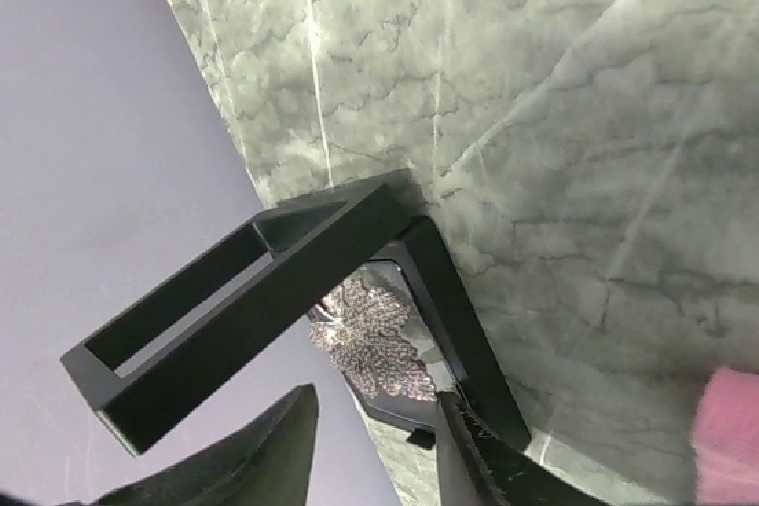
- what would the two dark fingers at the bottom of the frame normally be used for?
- gripping and picking up objects
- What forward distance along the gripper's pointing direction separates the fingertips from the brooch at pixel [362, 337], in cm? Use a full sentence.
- To be level with the brooch at pixel [362, 337], the gripper must still advance 1.5 cm.
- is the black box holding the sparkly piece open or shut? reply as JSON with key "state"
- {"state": "open"}
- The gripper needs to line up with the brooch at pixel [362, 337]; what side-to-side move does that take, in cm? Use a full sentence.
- Seen from the wrist camera, the brooch at pixel [362, 337] is offset from the fingertips by 0.4 cm to the left.
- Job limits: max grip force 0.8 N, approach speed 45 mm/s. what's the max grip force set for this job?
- 0.8 N
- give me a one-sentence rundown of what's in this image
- A wrist-camera view of a black frame-like box, with a sparkly leaf-shaped ornament in it, on a grey-green marbled surface, with the gripper's dark fingers at the bottom and something pink and fuzzy at the right edge.
